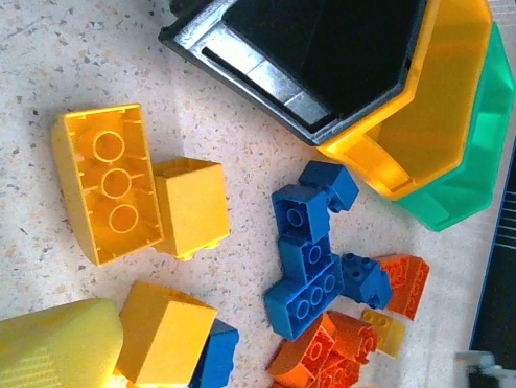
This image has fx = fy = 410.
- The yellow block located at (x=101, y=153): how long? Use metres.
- Best guess, 0.063 metres.
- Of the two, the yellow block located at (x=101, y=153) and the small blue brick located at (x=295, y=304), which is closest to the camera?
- The yellow block is in front.
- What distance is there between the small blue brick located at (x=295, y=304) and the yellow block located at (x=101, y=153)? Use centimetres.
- Best guess: 16.6 centimetres.
